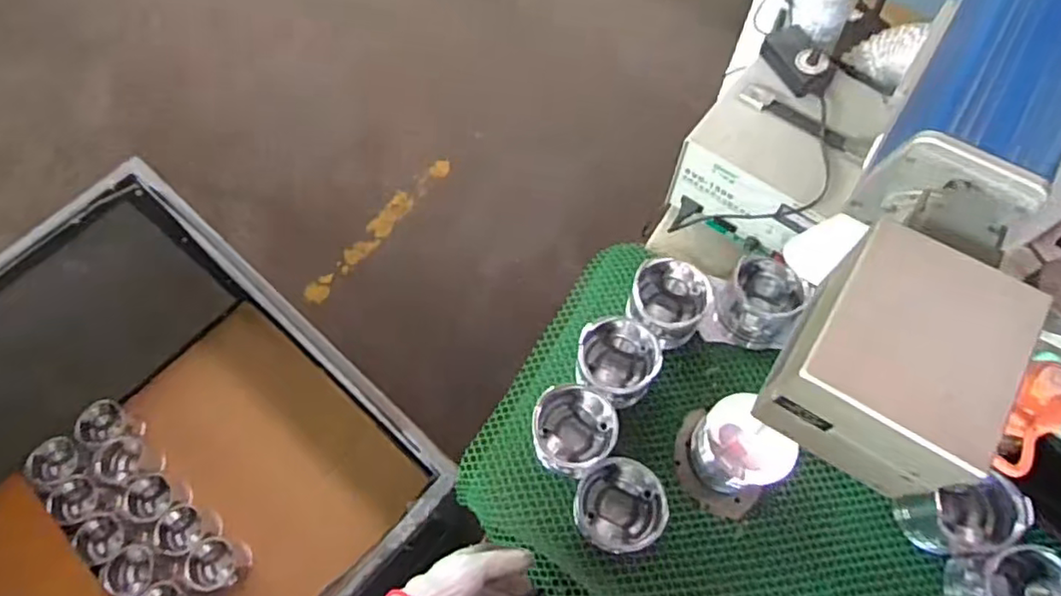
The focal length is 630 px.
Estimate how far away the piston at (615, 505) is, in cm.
65.4
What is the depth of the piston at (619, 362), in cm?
72.7
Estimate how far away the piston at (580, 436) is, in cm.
70.2
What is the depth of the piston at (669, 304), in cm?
75.8
